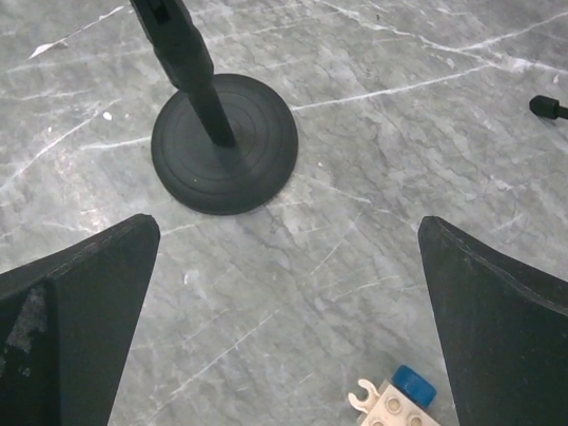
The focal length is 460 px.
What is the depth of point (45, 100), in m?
0.365
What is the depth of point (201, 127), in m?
0.340
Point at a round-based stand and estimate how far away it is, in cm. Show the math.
Pixel: (223, 180)
Opposite edges: (158, 175), (292, 117)
Apparent size = √((292 - 158)² + (175 - 117)²) = 146 px
True size ≈ 10.9 cm
Depth = focal length · true size / apparent size = 460 · 10.9 / 146 = 34.3 cm
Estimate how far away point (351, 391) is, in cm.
30.0
